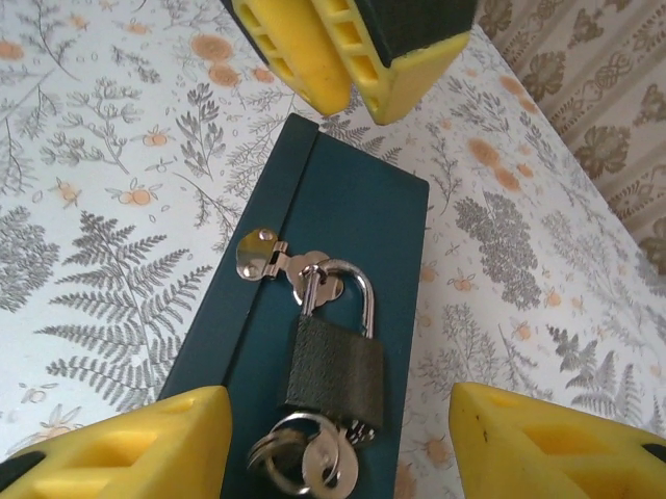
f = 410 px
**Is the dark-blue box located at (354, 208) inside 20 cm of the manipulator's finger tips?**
Yes

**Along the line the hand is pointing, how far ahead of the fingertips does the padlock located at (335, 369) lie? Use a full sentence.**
Along where the gripper points, the separation between its tips and the padlock located at (335, 369) is 2.2 cm.

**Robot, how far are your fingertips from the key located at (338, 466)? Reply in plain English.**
Straight-line range from the fingertips to the key located at (338, 466): 2.6 cm.

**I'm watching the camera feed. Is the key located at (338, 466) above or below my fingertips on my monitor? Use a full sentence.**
In the image, the key located at (338, 466) is below the fingertips.

